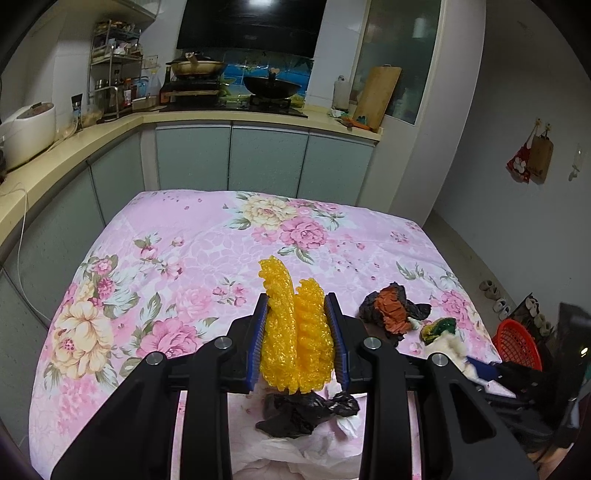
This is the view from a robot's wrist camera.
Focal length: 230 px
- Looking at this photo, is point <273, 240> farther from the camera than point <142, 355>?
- Yes.
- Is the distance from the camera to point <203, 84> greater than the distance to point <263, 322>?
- Yes.
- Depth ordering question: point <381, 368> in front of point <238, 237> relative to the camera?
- Yes.
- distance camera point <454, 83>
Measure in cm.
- 62.6cm.
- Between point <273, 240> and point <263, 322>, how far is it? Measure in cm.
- 25.8cm.
